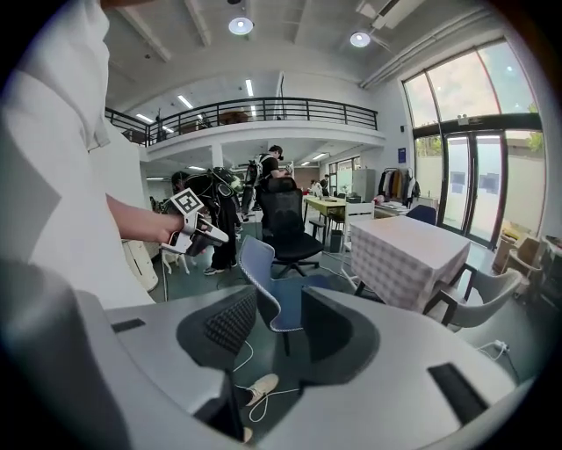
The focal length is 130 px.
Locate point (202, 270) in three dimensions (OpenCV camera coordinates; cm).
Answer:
(-115.4, 70.4, 175.1)

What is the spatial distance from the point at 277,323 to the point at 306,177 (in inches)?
234.45

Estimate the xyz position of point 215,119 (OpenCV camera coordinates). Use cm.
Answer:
(-198.0, -315.4, 323.9)

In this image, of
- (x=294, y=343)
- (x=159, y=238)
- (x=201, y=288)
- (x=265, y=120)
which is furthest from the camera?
(x=265, y=120)

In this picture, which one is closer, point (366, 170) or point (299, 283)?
point (299, 283)

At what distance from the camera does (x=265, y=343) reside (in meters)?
0.804

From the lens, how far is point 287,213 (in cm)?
159.8

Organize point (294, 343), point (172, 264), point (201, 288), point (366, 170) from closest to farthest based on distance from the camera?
point (294, 343)
point (201, 288)
point (172, 264)
point (366, 170)

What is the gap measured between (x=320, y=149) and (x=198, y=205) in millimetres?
5805

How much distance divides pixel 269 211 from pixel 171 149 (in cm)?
401.4

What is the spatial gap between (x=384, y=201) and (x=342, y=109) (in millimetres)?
3162

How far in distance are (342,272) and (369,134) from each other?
4439 millimetres

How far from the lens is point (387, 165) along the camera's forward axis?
353.9 cm

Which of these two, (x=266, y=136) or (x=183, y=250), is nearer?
(x=183, y=250)

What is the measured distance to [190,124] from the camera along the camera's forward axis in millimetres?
3136

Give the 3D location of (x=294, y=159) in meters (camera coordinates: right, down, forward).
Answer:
(0.624, -2.749, 5.432)

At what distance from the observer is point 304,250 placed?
1.279 m

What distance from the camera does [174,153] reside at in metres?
3.063

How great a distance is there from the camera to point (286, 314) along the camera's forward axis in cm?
63.1

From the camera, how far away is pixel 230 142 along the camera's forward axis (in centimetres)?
319.9

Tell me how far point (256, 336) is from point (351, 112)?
5.663m

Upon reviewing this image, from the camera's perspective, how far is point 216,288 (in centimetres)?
139.7

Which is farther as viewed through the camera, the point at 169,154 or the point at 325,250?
the point at 169,154
